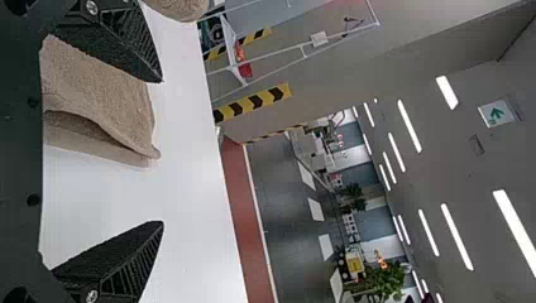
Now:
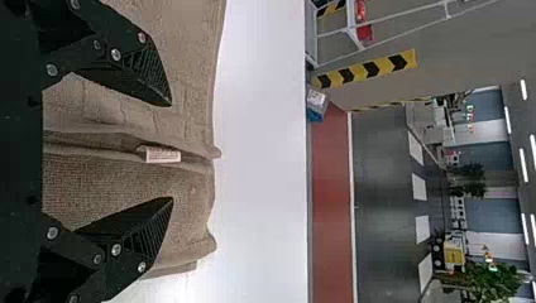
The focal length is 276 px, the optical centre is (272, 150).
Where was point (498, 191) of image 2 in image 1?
[374, 202]
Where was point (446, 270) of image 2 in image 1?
[352, 280]
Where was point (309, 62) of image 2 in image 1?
hidden
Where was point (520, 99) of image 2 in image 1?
[369, 126]
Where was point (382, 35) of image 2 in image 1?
[260, 73]
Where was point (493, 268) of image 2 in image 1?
[384, 265]
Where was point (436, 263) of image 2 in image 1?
[344, 276]
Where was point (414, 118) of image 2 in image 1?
[299, 149]
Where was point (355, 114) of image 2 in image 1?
[250, 146]
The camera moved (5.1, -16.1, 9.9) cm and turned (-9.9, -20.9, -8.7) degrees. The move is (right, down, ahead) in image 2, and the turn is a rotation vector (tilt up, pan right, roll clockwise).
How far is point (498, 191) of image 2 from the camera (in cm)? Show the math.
In image 1: (374, 202)
Lens distortion: small
With the camera's turn undone = (374, 202) rotated by (9.9, 20.9, 8.7) degrees = (500, 186)
Parallax in y = 186 - 191 = -5 px, too small to triangulate
Depth by eye ≈ 1202.1 cm
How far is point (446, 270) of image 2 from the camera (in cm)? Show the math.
In image 1: (352, 280)
Lens distortion: small
With the camera's turn undone = (352, 280) rotated by (9.9, 20.9, 8.7) degrees = (447, 262)
Parallax in y = 262 - 270 = -8 px, too small to triangulate
Depth by eye ≈ 717.5 cm
